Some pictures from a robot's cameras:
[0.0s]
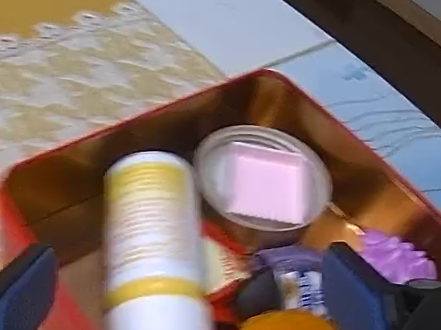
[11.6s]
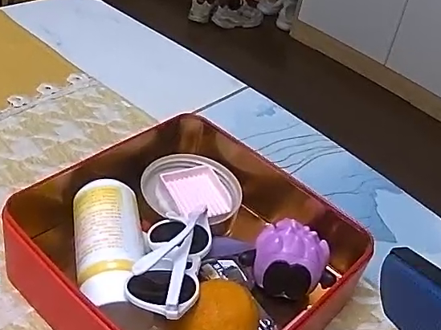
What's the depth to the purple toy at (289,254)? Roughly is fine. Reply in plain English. The depth of the purple toy at (289,254) is 38 cm.
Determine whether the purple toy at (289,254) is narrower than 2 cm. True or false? False.
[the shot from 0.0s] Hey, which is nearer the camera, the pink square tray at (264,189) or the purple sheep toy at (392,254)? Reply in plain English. Checking the pink square tray at (264,189) against the purple sheep toy at (392,254), the one with less depth is the purple sheep toy.
